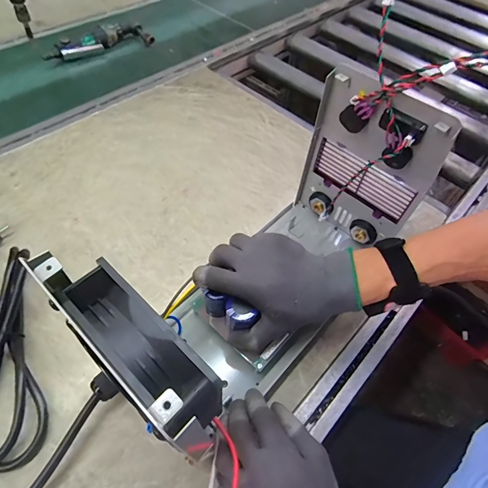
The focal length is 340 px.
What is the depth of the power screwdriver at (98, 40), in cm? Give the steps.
Edge pixels: (42, 58), (154, 37)
True size across the view: about 26.0 cm
Size in pixels = sqrt((154 - 42)^2 + (58 - 37)^2) = 114 px
Depth = focal length * true size / size in pixels = 340 * 26.0 / 114 = 77.5 cm
